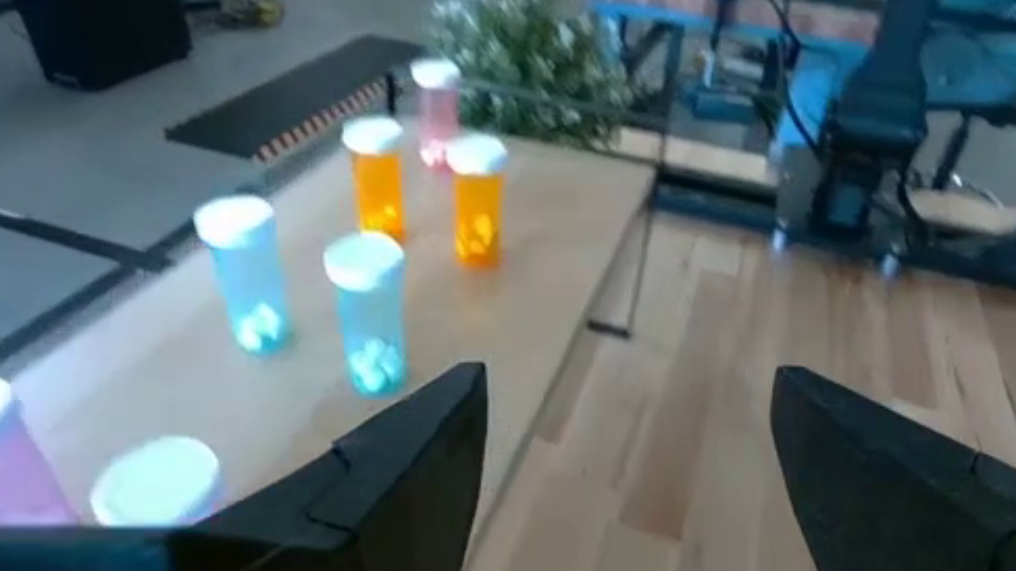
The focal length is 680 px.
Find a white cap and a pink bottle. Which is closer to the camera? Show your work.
White cap: at (157, 490), depth ≈ 16.0 cm
Pink bottle: at (436, 73), depth ≈ 40.6 cm
Comparison: 16.0 < 40.6
Closer to the camera: white cap
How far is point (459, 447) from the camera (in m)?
0.086
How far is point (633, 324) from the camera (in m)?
0.559
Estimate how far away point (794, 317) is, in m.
0.583
